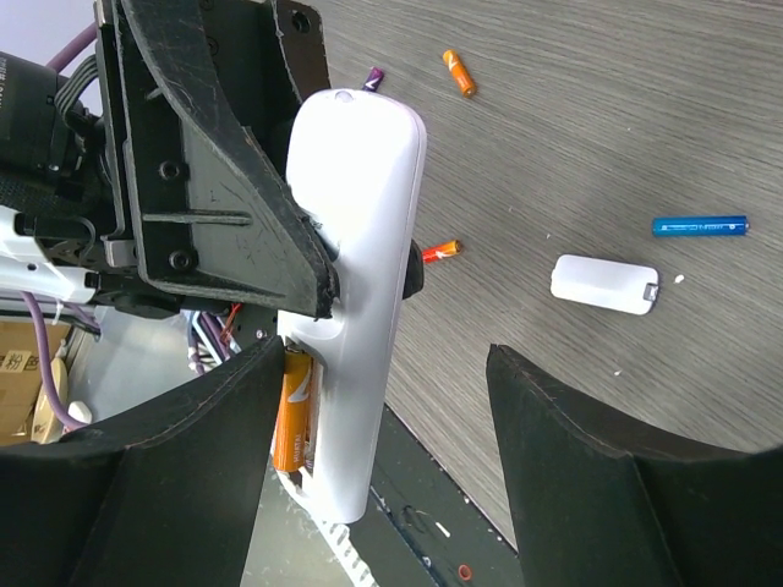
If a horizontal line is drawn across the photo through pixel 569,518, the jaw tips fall above it.
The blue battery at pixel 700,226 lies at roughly 24.7cm from the camera.
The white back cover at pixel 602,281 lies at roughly 27.8cm from the camera.
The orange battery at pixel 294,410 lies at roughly 15.2cm from the camera.
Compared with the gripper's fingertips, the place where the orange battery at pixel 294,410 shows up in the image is lower.
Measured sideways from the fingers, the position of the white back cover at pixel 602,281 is 12.4cm right.
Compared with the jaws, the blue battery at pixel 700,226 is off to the right.
